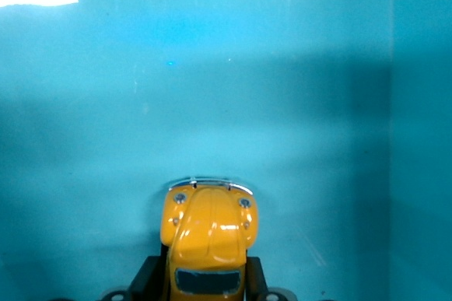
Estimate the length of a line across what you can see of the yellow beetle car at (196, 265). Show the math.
Physical size ≈ 3.8 cm
Edges: (165, 264), (245, 269)
Size in the image = √((245 − 165)² + (269 − 264)²) = 80 px
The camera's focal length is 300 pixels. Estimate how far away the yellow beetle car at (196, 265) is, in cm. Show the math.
Distance = focal length × physical size ÷ size in the image = 300 × 3.8 ÷ 80 = 14.2 cm
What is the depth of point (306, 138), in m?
0.16
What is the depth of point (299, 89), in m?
0.15
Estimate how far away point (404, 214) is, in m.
0.17
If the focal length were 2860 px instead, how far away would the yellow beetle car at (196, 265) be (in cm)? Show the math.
Distance = focal length × physical size ÷ size in the image = 2860 × 3.8 ÷ 80 = 135.8 cm
